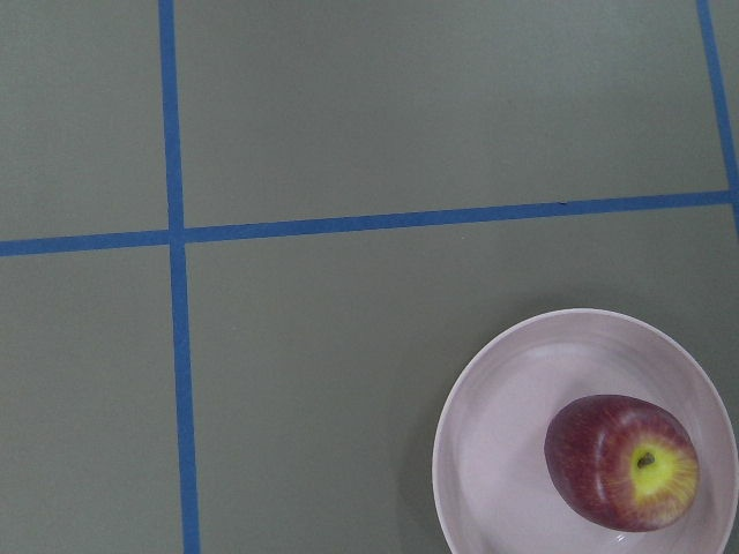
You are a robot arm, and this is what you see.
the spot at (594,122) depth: 39.0 cm
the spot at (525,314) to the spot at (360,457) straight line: 14.7 cm
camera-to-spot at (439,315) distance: 36.4 cm
